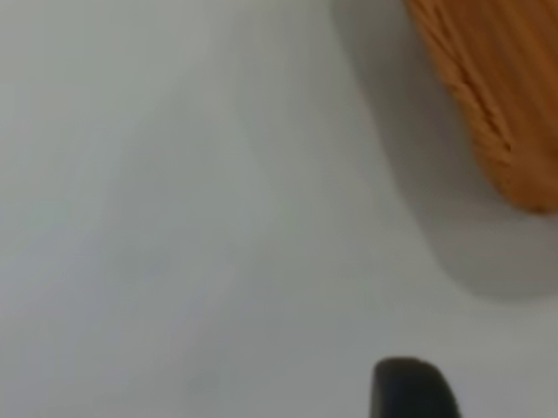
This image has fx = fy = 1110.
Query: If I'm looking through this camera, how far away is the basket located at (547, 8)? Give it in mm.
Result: 501 millimeters
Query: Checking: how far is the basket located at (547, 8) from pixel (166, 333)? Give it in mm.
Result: 221 millimeters
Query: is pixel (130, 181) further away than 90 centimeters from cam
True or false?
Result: False
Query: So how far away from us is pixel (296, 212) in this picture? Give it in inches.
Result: 19.0 inches
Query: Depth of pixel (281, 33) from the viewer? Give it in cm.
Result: 53.1 centimeters
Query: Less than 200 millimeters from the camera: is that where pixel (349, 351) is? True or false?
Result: False
